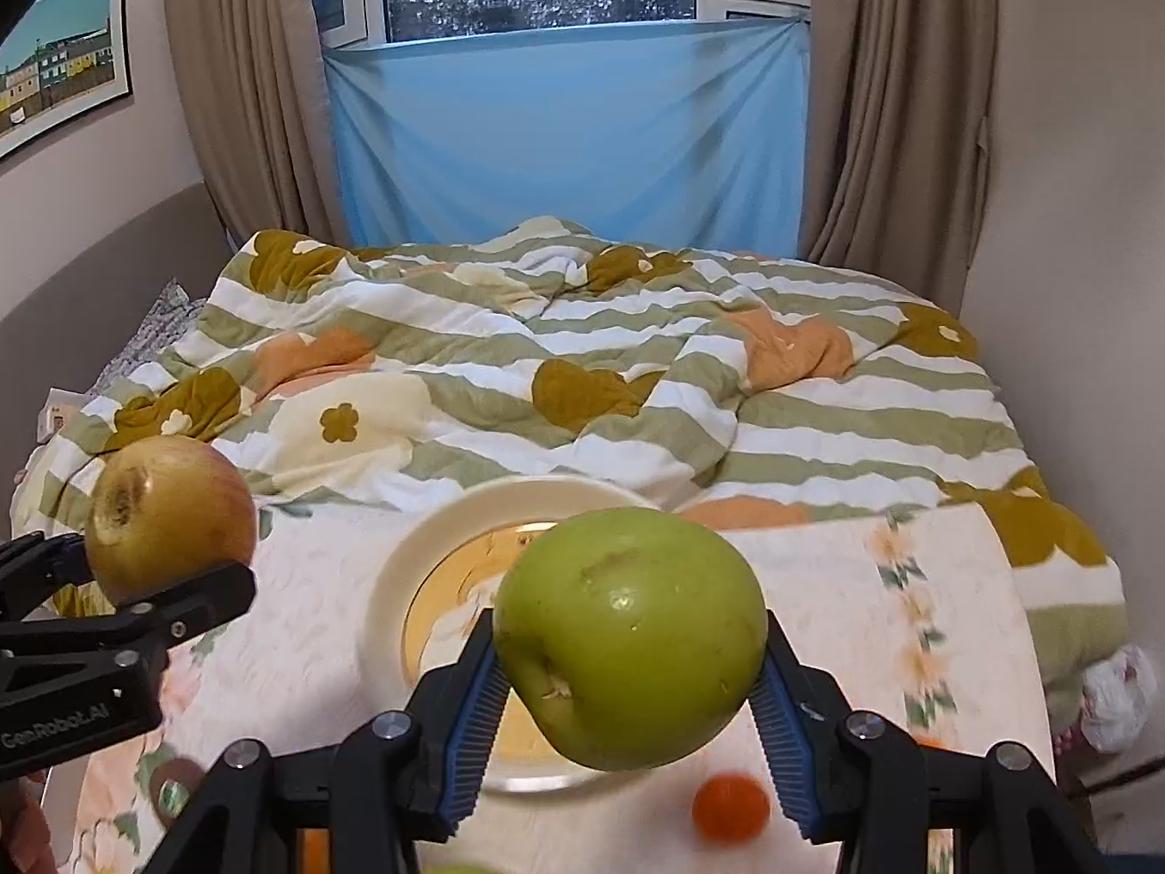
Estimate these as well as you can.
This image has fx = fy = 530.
### If a horizontal line sweeps up the photo from its bottom edge, which would it touch first, the cherry tomato at <731, 808> or the green apple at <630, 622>?
the cherry tomato

### Suppose a depth-based mist overlay is applied to the picture. Which of the green apple or the cherry tomato at <731, 808> would be hidden more by the mist?
the cherry tomato

### Suppose a lens blur is added that grows stronger with distance from the camera. Which of the cherry tomato at <731, 808> or the green apple would be more blurred?
the cherry tomato

